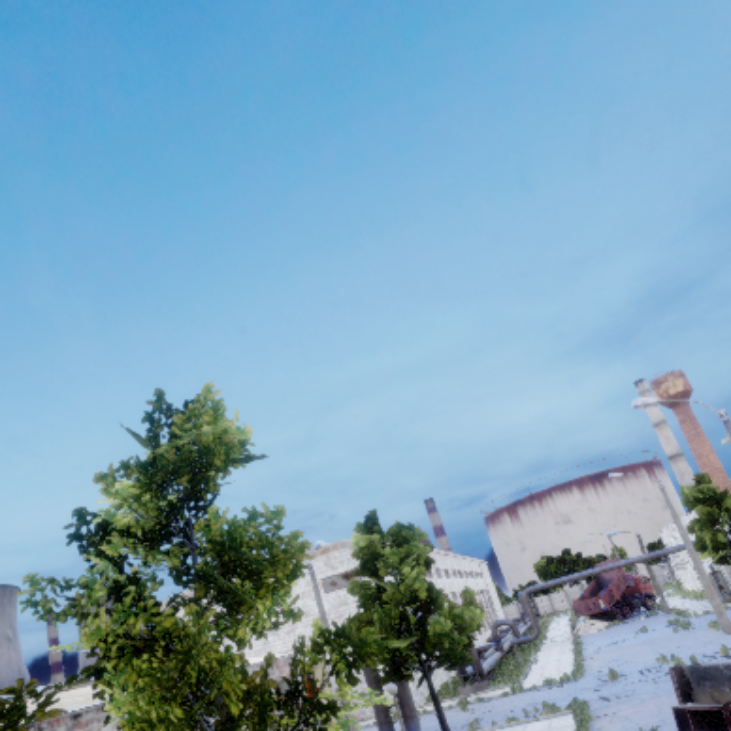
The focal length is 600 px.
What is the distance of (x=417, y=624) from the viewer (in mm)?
20972

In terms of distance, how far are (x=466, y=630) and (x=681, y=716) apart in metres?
10.7

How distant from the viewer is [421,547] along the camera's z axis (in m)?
22.0

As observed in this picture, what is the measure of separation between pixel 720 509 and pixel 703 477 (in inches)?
110

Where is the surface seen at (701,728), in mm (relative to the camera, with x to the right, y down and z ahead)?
(6079, 6689, 10797)

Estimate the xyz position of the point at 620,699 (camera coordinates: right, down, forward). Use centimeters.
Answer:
(1018, 1363, 2369)

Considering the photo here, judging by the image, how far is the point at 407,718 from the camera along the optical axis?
68.5 feet

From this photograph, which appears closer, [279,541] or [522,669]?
[279,541]

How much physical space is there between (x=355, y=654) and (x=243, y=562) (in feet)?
7.59

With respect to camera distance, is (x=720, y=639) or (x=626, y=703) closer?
(x=626, y=703)

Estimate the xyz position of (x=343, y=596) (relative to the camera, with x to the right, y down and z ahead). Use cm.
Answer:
(-161, 1619, 3983)

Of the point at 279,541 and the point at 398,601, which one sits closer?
the point at 279,541

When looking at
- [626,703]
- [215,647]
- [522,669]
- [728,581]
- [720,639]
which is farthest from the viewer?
[728,581]

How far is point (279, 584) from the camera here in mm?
8475

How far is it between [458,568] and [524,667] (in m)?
30.2

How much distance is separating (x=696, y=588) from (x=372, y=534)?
6149cm

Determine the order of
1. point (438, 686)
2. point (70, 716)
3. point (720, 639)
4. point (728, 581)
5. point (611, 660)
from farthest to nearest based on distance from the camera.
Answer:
point (728, 581) > point (438, 686) > point (611, 660) > point (720, 639) > point (70, 716)

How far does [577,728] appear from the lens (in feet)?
62.6

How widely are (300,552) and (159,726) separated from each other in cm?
312

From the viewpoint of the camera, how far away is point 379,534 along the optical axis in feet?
77.9

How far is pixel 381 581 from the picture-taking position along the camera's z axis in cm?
2185

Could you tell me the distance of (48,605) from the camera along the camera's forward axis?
28.8 feet

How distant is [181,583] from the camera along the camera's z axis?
9008mm
